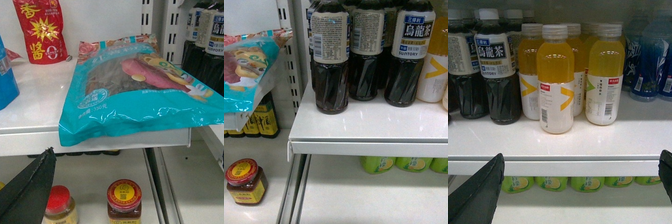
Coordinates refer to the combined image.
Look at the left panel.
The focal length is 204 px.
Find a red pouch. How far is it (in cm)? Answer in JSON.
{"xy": [39, 27], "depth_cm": 46.2}
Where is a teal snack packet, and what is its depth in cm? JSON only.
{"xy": [140, 97], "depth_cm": 24.4}
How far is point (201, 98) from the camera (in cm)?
25.5
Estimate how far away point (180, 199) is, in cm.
49.9
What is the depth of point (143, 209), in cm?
49.4
